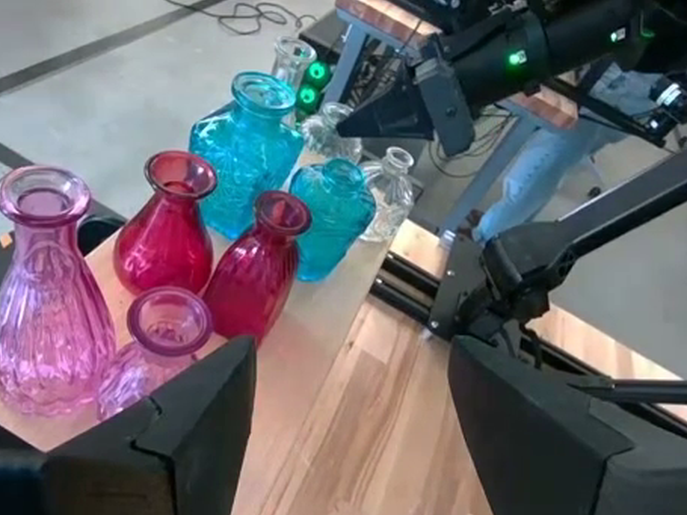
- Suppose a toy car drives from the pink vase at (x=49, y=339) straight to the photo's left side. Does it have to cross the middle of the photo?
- no
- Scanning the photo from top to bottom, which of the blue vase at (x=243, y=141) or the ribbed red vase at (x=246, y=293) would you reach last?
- the ribbed red vase
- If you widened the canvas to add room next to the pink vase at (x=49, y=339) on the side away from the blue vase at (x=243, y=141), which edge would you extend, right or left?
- left
